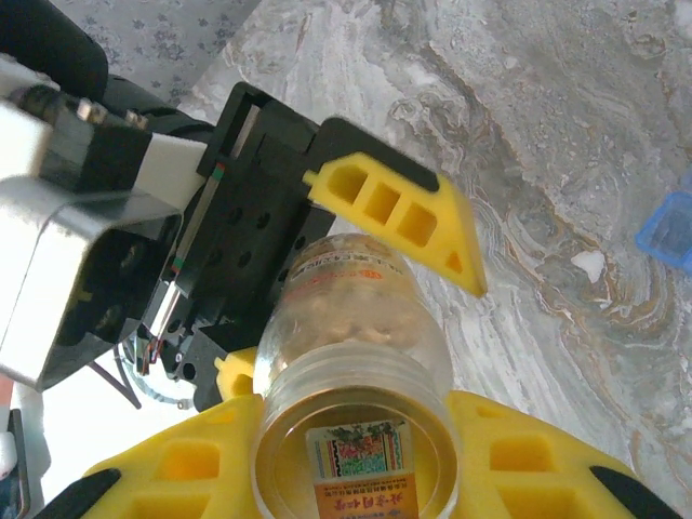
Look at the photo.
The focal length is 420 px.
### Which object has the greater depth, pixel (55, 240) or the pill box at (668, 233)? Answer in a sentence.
Looking at pixel (55, 240) and the pill box at (668, 233), the one further back is the pill box at (668, 233).

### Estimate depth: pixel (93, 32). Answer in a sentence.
Along the camera's viewing axis, pixel (93, 32) is 21.5 inches out.

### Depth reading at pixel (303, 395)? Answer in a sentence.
The distance between the lens and pixel (303, 395) is 2.7 inches.

